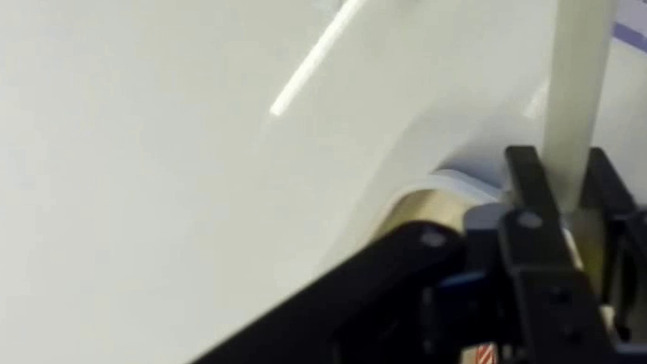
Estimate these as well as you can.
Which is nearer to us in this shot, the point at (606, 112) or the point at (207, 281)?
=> The point at (606, 112)
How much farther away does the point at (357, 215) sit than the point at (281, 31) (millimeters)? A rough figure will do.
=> 57 millimetres
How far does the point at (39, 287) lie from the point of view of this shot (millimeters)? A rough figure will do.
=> 411 millimetres
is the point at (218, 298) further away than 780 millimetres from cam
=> Nope
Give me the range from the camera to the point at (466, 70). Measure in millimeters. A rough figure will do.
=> 257 millimetres
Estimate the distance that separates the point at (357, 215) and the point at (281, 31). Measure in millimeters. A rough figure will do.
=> 99 millimetres
